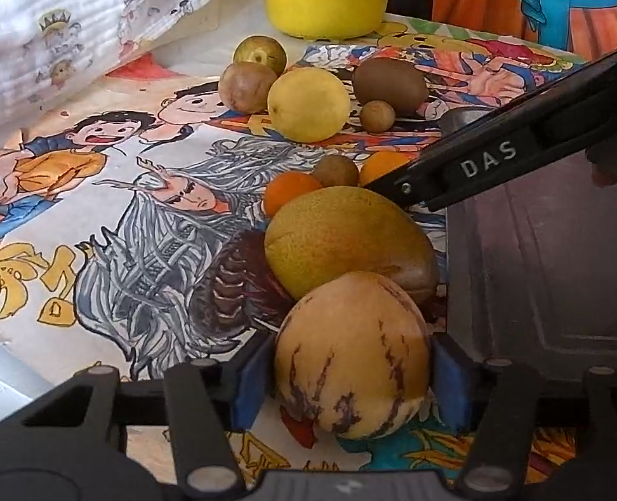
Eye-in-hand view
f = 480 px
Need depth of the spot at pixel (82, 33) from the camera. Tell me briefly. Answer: Looking through the camera, the spot at pixel (82, 33) is about 33.6 centimeters away.
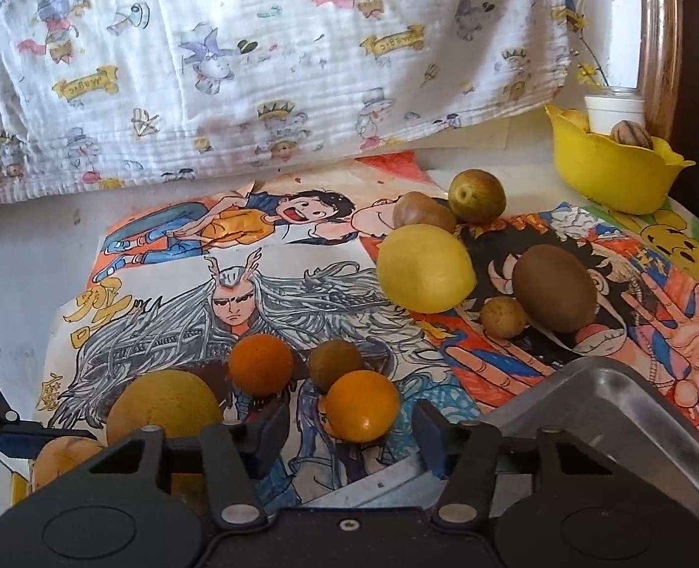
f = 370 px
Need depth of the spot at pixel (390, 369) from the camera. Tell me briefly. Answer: Looking through the camera, the spot at pixel (390, 369) is about 19.5 centimeters away.
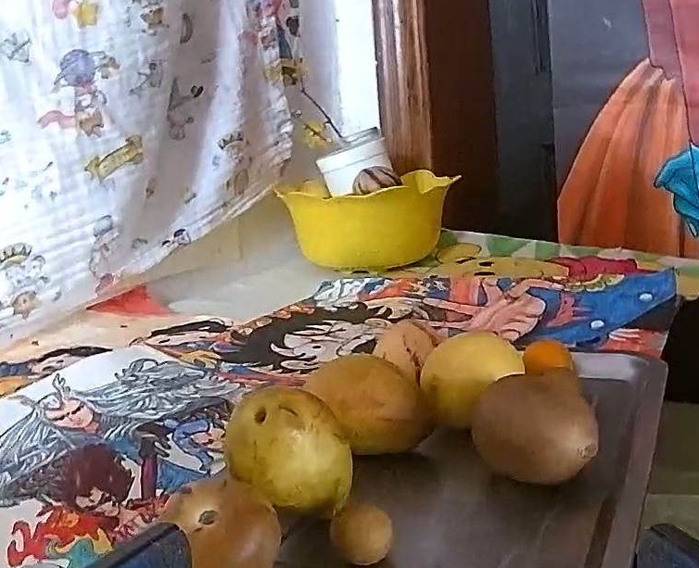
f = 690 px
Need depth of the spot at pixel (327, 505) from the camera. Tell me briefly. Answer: Looking through the camera, the spot at pixel (327, 505) is about 28.0 centimeters away.
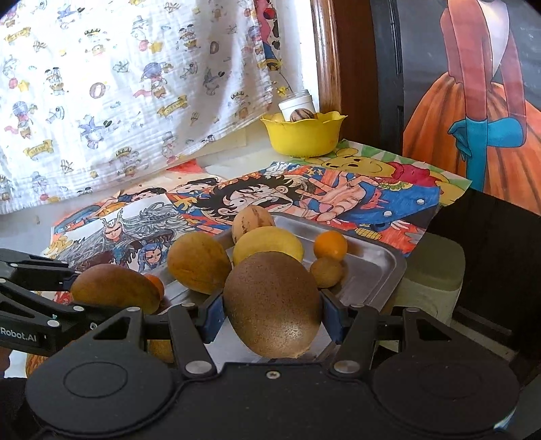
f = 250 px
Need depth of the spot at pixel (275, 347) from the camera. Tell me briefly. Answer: Looking through the camera, the spot at pixel (275, 347) is about 11.0 centimeters away.
